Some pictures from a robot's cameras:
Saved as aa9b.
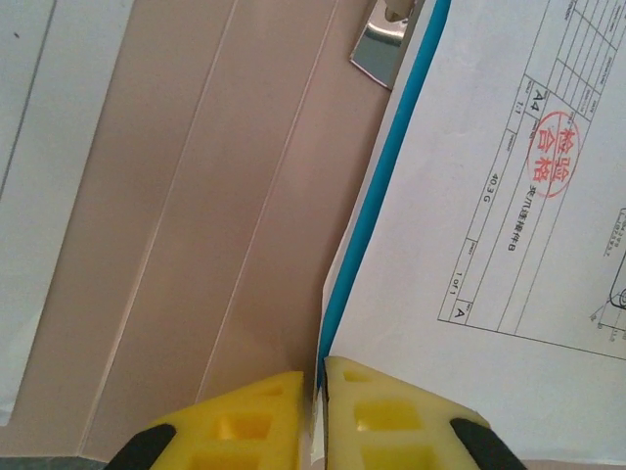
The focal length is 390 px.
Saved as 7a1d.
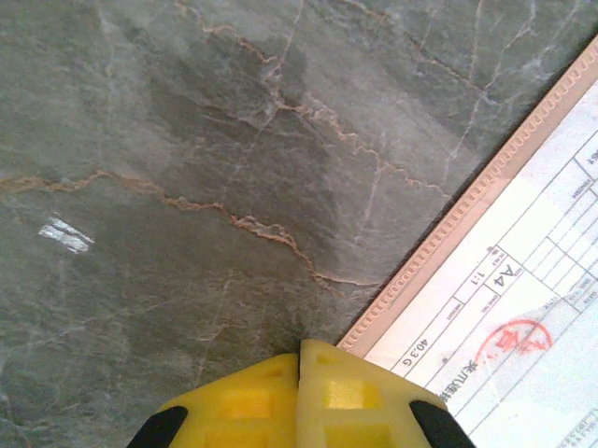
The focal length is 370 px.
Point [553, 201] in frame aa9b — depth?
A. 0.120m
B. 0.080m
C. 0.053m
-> A. 0.120m
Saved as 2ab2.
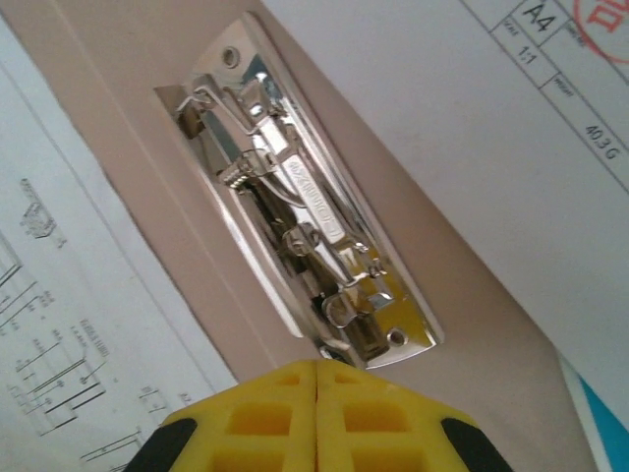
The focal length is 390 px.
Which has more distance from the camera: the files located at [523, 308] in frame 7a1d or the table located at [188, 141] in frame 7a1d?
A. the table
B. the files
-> B. the files
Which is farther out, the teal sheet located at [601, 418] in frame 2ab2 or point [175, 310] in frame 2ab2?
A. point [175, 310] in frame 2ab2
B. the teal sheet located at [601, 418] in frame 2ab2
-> A. point [175, 310] in frame 2ab2
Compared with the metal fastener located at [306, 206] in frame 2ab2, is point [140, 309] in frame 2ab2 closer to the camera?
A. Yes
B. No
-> B. No
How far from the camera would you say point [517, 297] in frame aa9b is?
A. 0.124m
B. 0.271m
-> A. 0.124m
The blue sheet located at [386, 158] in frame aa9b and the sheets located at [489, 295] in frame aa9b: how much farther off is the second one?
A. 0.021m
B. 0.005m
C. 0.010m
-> A. 0.021m
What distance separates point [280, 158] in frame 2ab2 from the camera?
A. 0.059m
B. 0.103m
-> B. 0.103m
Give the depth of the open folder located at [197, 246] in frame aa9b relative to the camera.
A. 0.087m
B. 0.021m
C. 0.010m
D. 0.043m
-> A. 0.087m
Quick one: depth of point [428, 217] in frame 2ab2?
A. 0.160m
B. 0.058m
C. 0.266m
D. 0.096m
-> D. 0.096m
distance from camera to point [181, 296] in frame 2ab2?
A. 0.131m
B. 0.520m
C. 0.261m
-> A. 0.131m
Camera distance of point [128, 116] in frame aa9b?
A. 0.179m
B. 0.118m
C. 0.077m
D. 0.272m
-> C. 0.077m
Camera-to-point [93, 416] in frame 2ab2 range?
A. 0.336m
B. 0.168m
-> B. 0.168m
